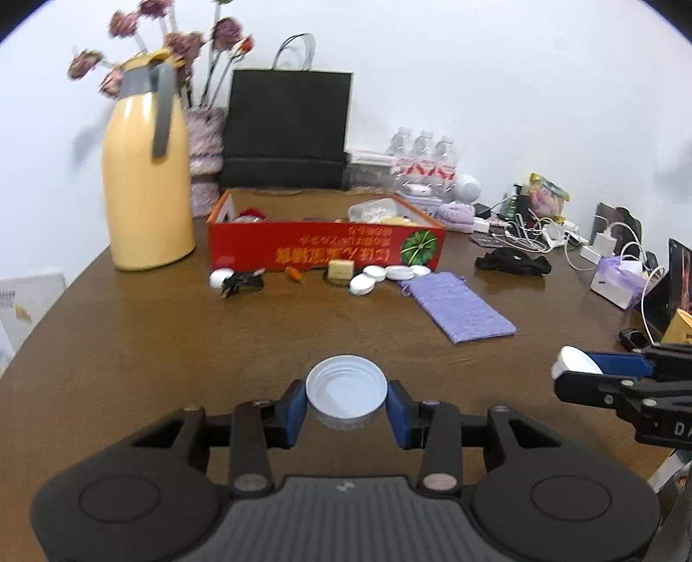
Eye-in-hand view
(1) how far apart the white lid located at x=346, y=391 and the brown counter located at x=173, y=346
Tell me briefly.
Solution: roughly 21.2 centimeters
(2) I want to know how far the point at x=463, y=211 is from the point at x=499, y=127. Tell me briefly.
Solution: About 34.5 centimeters apart.
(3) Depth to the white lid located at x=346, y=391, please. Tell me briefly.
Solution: 13.4 centimeters or so.
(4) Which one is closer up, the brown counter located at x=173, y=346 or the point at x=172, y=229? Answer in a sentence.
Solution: Pretty sure it's the brown counter located at x=173, y=346.
